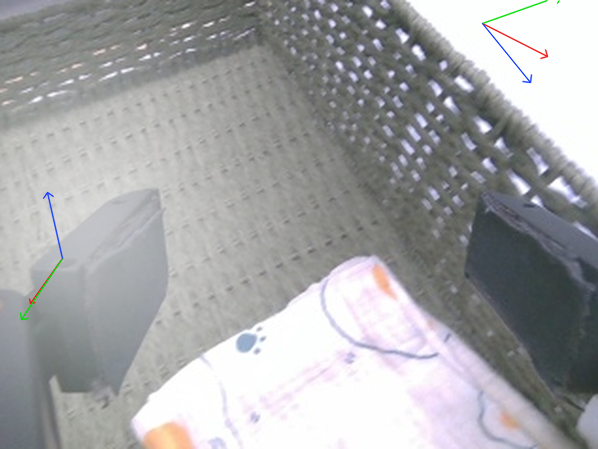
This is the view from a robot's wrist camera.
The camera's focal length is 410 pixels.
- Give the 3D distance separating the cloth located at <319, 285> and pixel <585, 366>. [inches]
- 5.3 inches
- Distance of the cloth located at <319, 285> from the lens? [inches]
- 7.8 inches
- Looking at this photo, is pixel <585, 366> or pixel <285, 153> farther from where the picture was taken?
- pixel <285, 153>
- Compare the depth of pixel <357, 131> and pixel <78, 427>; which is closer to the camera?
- pixel <78, 427>
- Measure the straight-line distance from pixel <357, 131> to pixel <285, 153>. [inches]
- 2.1 inches
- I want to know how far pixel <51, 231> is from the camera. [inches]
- 9.5 inches
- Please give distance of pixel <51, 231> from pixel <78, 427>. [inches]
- 4.5 inches
